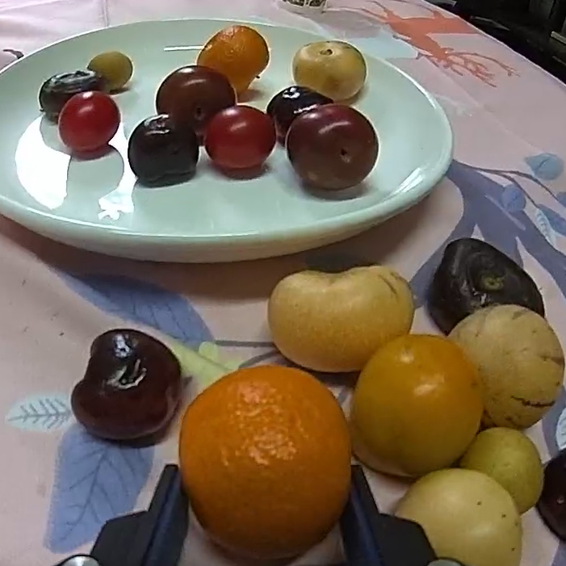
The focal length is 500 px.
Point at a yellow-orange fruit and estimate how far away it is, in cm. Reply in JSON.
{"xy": [417, 404], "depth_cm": 11.8}
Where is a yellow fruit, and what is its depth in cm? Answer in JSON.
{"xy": [339, 317], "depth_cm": 14.2}
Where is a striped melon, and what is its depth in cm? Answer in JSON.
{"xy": [507, 367], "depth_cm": 13.0}
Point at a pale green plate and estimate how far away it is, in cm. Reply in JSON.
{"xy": [19, 176], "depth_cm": 20.4}
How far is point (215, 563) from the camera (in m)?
0.122
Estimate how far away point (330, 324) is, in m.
0.142
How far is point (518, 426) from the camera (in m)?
0.136
